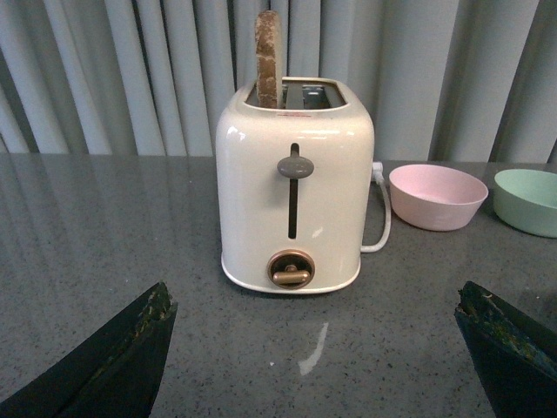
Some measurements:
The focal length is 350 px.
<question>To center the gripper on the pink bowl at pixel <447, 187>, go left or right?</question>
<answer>Right</answer>
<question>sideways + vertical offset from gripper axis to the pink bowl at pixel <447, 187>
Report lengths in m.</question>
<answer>Right: 0.220 m, then down: 0.133 m</answer>
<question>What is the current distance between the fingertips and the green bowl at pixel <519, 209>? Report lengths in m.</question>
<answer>0.406 m</answer>
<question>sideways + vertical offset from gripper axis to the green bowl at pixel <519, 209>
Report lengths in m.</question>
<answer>Right: 0.273 m, then down: 0.127 m</answer>
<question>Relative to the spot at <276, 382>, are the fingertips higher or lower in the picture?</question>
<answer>Higher</answer>
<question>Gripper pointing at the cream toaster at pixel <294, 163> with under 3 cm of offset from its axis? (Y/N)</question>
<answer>Y</answer>
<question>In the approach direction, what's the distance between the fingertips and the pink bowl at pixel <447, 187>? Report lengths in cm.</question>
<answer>34.3 cm</answer>
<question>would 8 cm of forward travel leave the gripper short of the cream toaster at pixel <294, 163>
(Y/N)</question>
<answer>Y</answer>
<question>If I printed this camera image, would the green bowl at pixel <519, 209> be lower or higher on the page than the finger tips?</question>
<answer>Higher</answer>
